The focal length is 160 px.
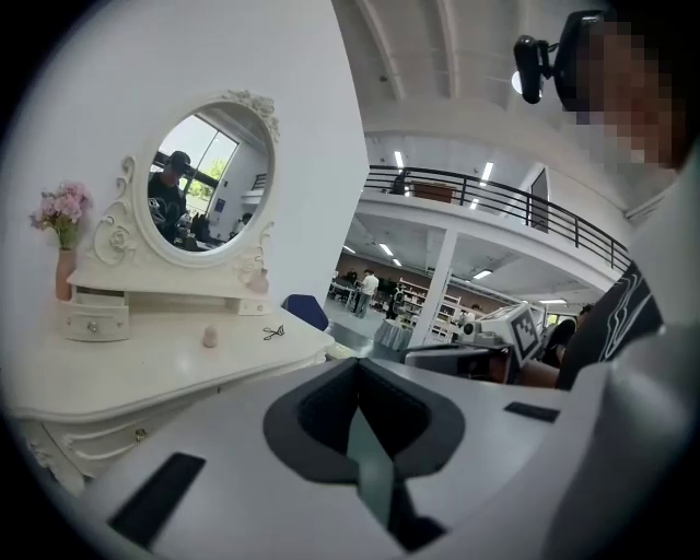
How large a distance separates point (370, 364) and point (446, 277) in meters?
3.027

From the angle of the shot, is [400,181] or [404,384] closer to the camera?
[404,384]

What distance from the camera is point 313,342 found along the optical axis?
61.4cm

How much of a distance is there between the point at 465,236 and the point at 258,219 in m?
3.316

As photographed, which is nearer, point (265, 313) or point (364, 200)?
point (265, 313)

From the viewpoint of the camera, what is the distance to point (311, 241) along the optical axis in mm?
1032

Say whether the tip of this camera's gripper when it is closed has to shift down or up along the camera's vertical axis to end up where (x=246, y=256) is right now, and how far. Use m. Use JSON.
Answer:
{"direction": "up", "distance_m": 0.156}

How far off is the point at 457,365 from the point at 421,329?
290.4cm

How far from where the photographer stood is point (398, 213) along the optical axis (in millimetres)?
3064

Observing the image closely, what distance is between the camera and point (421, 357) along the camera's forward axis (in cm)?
16.5

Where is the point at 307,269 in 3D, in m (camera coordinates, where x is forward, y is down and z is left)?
(1.099, -0.071, 0.302)

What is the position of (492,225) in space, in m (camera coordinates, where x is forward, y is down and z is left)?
(2.382, -0.981, -2.534)

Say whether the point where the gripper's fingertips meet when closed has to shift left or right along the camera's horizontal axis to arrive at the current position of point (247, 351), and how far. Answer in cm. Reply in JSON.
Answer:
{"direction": "left", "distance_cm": 30.1}

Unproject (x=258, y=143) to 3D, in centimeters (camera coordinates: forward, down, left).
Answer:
(52.2, -57.3, 39.3)

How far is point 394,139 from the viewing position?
3.890 meters

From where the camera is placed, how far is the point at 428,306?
273.4 centimetres

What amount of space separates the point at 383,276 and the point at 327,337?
15.707 feet

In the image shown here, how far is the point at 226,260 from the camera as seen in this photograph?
22.39 inches

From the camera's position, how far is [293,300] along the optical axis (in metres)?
1.030

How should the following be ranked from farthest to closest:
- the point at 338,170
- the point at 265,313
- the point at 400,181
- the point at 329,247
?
the point at 400,181 → the point at 329,247 → the point at 338,170 → the point at 265,313

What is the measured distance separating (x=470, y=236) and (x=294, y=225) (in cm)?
308.5

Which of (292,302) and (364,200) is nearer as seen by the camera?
(292,302)

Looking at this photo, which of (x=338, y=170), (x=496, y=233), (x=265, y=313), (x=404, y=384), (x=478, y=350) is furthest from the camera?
(x=496, y=233)

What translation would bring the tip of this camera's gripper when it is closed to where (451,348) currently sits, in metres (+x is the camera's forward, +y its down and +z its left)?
(0.097, 0.045, -0.133)

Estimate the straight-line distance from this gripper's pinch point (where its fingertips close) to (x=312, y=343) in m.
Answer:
0.552

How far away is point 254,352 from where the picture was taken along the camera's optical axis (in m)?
0.406

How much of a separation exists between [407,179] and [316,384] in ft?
13.878
